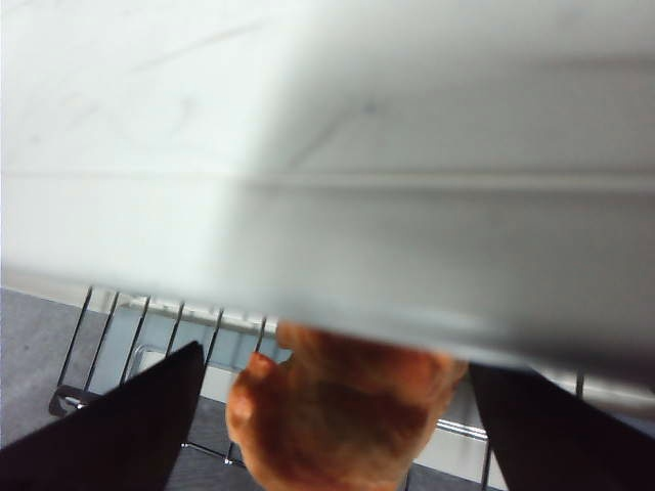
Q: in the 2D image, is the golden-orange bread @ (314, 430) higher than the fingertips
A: No.
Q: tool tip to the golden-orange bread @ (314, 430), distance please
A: 2.1 centimetres, roughly.
